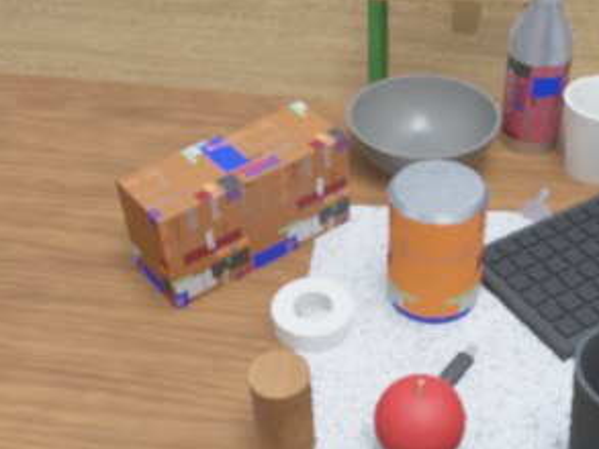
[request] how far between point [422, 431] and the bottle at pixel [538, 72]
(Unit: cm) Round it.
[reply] 39 cm
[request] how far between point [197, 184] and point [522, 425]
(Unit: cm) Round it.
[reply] 30 cm
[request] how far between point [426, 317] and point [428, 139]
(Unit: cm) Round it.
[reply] 25 cm
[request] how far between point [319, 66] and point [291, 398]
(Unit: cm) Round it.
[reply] 206 cm
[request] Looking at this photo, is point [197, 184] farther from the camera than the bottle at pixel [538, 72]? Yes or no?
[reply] no
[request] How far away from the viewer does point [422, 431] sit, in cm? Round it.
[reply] 53 cm
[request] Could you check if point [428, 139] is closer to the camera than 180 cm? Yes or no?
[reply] yes
